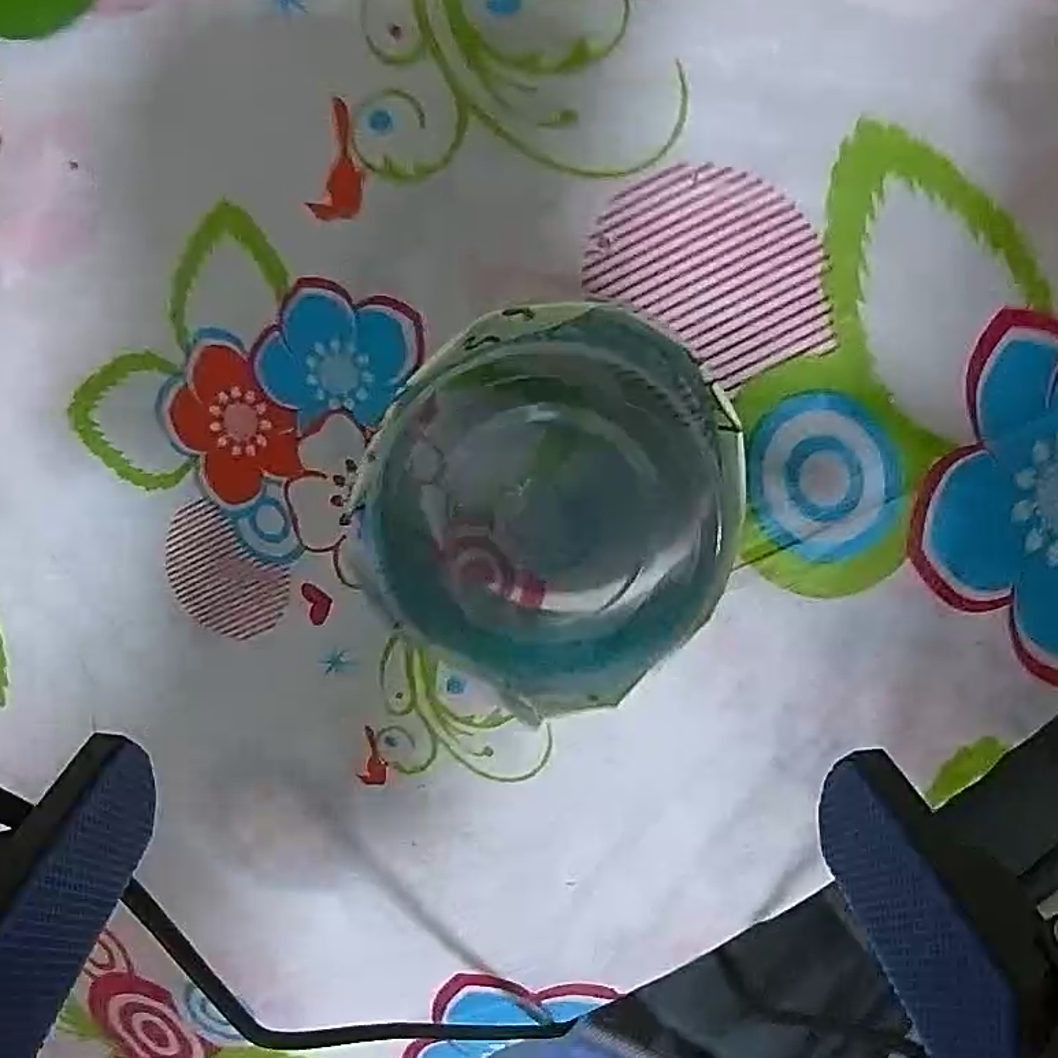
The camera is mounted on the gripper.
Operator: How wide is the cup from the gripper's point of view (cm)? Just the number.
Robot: 5.6
